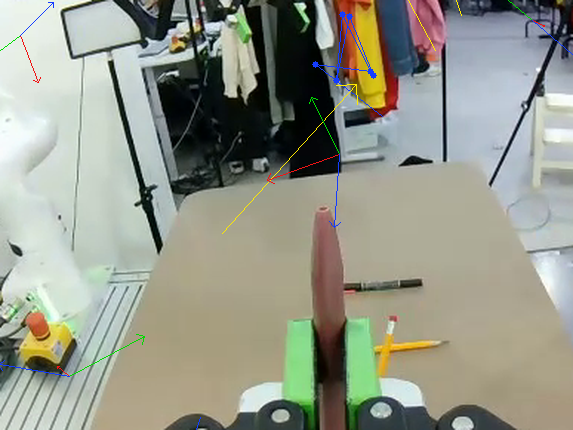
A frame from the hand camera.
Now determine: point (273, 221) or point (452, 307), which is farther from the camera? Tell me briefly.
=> Point (273, 221).
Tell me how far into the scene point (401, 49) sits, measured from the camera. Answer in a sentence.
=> The camera is 1828 mm from point (401, 49).
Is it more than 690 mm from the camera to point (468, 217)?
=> Yep
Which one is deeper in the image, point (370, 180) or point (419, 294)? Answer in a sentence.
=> Point (370, 180) is more distant.
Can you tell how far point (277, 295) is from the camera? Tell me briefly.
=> Maybe 780 mm.
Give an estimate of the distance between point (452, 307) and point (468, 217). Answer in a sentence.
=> The distance is about 230 mm.
